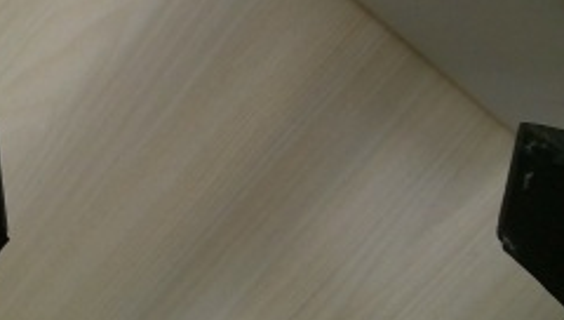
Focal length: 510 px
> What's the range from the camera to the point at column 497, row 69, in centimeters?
roughly 19.6 centimeters
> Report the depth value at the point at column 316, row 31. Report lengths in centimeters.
roughly 24.2 centimeters
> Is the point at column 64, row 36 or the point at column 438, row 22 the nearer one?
the point at column 438, row 22
